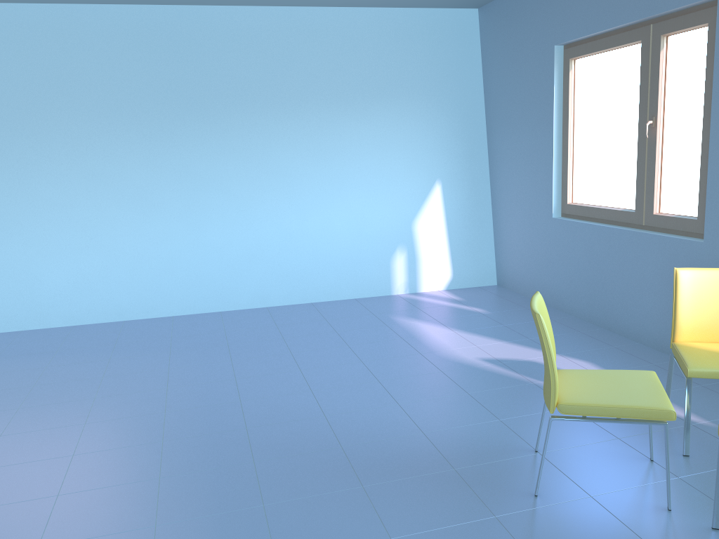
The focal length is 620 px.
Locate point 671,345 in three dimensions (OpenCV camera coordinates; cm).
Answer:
(143, 35, 286)

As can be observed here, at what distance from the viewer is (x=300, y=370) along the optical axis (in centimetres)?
378

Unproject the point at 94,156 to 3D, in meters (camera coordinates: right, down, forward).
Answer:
(-2.08, -0.88, 4.87)

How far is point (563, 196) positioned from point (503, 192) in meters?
0.84

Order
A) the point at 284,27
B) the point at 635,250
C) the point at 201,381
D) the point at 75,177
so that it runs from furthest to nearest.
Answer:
the point at 284,27 → the point at 75,177 → the point at 635,250 → the point at 201,381

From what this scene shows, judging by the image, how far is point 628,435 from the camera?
2.75 metres

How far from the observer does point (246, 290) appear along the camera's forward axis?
5.31 metres

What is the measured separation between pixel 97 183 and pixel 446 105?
3.04m

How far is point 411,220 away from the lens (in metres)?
5.56

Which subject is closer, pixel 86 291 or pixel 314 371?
pixel 314 371

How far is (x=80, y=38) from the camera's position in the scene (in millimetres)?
4812

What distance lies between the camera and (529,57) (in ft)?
16.1

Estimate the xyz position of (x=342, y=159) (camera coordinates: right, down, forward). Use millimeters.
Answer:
(-149, -949, 5376)

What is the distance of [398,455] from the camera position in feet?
8.76

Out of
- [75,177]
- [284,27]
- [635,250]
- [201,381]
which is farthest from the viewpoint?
[284,27]

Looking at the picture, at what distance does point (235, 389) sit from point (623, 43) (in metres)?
3.20

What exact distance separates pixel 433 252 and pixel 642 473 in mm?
3353

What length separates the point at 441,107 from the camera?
220 inches

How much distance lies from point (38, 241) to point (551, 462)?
4.18 m

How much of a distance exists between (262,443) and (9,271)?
318 cm

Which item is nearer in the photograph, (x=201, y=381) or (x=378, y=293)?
(x=201, y=381)

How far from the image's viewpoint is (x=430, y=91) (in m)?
5.56
